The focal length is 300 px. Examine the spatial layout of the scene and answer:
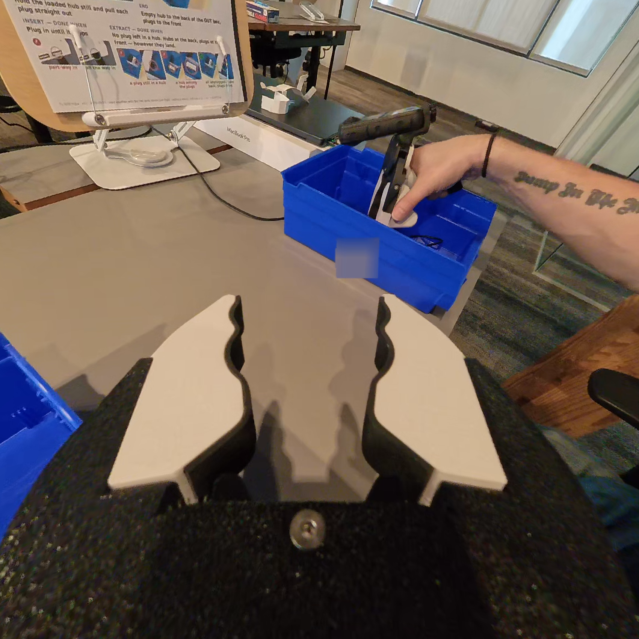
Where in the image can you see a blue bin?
(389, 266)

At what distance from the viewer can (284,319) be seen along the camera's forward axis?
39.1 centimetres

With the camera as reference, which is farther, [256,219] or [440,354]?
[256,219]

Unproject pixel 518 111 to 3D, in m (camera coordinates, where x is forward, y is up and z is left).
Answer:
(4.066, 2.749, -2.624)

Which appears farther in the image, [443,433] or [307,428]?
[307,428]

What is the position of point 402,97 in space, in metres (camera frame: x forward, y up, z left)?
(4.435, 3.230, -1.204)

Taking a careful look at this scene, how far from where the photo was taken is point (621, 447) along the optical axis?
1335 mm

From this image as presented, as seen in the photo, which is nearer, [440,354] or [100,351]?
[440,354]

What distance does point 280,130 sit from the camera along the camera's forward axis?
0.609 meters

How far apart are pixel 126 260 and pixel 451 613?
0.470 metres

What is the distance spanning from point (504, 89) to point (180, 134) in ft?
16.725

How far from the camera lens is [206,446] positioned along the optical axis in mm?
65

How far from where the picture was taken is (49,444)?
251 millimetres

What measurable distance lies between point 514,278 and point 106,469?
7.796 feet

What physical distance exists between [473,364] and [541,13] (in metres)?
5.492

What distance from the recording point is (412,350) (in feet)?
0.308

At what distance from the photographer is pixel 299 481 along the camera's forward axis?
27.5 centimetres

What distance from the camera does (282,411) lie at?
31.4 cm
